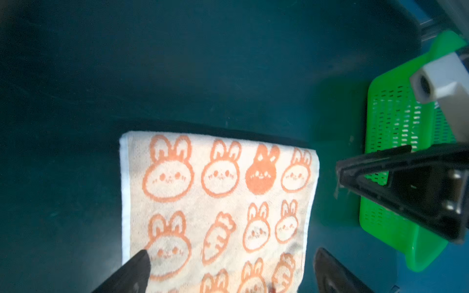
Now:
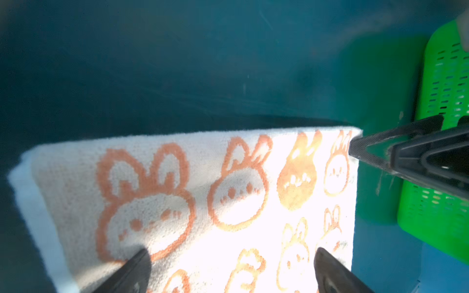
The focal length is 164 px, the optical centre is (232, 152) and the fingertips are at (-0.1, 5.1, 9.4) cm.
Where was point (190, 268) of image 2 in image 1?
[187, 214]
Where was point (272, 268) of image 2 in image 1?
[240, 232]
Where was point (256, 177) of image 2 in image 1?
[232, 167]
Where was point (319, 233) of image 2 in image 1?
[277, 216]
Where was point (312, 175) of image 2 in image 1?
[272, 174]
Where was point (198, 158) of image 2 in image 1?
[197, 145]
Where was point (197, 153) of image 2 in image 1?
[196, 142]
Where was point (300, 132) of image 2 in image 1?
[261, 143]
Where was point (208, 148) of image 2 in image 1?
[203, 141]
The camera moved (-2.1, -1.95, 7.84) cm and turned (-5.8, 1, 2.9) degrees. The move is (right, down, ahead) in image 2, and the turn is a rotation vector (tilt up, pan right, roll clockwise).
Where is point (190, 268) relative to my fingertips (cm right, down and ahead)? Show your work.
In image 1: (187, 214)
Lens distortion: small
With the camera's turn undone = (187, 214) rotated by (5.8, -1, -2.9) degrees = (188, 198)
Parallax in y = 198 - 268 = -70 px
Pixels from centre = 198 - 152 = 46 px
Depth = (focal length * move down - pixels from centre * move ahead) / parallax = (164 * (-1.95) - 46 * 7.84) / (-70) = (-319.8 - 360.64) / (-70) = -680.44 / (-70) = 9.7 cm
Right of the camera: about -2.5 cm
Down from the camera: about 6.4 cm
From the fingertips = (right, down, depth) - fingertips = (-2.5, 6.4, 9.7) - (-0.1, 5.1, 9.4) = (-2.4, 1.3, 0.3) cm
Between the fingers? maybe
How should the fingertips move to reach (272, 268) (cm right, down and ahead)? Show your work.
In image 1: (240, 232)
Lens distortion: small
With the camera's turn undone = (240, 232) rotated by (5.8, -1, -2.9) degrees = (240, 212)
Parallax in y = 212 - 268 = -56 px
Pixels from centre = 212 - 152 = 60 px
Depth = (focal length * move down - pixels from centre * move ahead) / parallax = (164 * (-1.95) - 60 * 7.84) / (-56) = (-319.8 - 470.4) / (-56) = -790.2 / (-56) = 14.1 cm
Right of the camera: about 3.5 cm
Down from the camera: about 9.3 cm
From the fingertips = (right, down, depth) - fingertips = (3.5, 9.3, 14.1) - (-0.1, 5.1, 9.4) = (3.6, 4.2, 4.7) cm
Between the fingers? no
